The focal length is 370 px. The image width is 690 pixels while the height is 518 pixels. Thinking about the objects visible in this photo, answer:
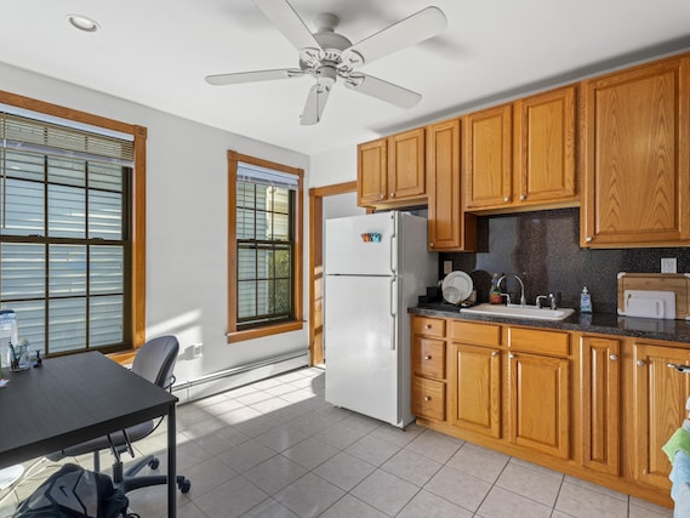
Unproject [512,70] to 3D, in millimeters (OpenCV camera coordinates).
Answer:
(1135, -1272, 2471)

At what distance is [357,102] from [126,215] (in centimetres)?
212

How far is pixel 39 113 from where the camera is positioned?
2568mm

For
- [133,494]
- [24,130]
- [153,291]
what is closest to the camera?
[133,494]

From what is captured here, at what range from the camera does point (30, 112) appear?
254cm

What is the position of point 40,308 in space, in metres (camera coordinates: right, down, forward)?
(-2.18, 0.36, 2.65)

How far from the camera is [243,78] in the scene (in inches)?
79.3

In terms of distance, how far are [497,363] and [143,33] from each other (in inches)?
117

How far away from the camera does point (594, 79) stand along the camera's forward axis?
2277mm

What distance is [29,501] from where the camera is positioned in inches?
52.9

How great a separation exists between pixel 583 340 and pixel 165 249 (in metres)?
3.21

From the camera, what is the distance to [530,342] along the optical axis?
91.6 inches

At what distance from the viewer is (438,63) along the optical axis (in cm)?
239

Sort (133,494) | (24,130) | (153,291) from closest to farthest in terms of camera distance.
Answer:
(133,494) → (24,130) → (153,291)

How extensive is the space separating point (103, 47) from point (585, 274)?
3507mm

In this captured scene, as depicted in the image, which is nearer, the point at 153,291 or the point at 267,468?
the point at 267,468

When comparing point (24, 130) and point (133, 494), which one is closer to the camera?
point (133, 494)

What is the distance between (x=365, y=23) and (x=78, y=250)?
261cm

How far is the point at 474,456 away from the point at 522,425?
38 centimetres

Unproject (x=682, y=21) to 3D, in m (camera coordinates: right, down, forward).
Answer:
(1.80, -1.27, 1.94)

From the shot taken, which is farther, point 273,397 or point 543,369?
point 273,397

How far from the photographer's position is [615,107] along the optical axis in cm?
221

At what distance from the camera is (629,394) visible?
78.8 inches
